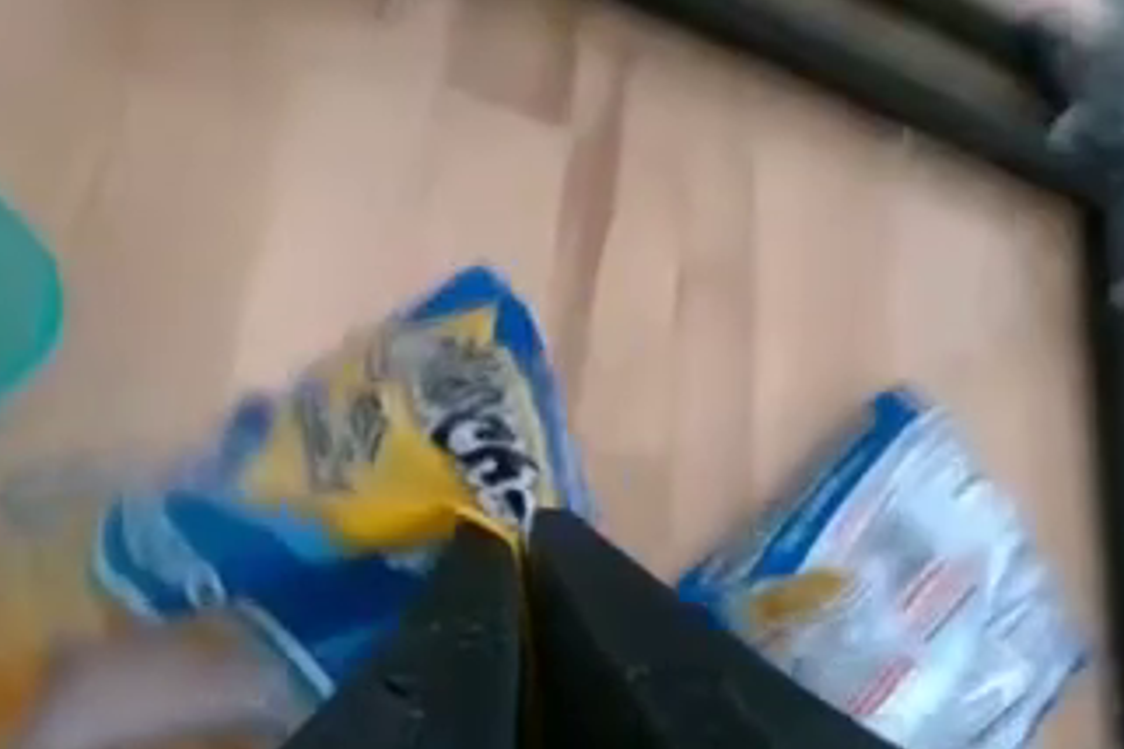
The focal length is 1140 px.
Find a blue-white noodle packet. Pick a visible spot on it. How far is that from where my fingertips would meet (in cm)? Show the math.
Where the fingertips would meet: pixel (507, 588), depth ≈ 10.9 cm
Blue-white noodle packet: pixel (877, 582), depth ≈ 34.0 cm
Forward = object depth − fingertip depth = 34.0 − 10.9 = 23.1 cm
Right of the fingertips ≈ 13.4 cm
Down from the fingertips ≈ 3.8 cm
Distance = √(forward² + right² + down²) = √(23.1² + 13.4² + 3.8²) = 27.0 cm
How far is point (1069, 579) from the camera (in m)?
0.423
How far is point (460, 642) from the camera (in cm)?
7.8
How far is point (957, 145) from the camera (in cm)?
45.4
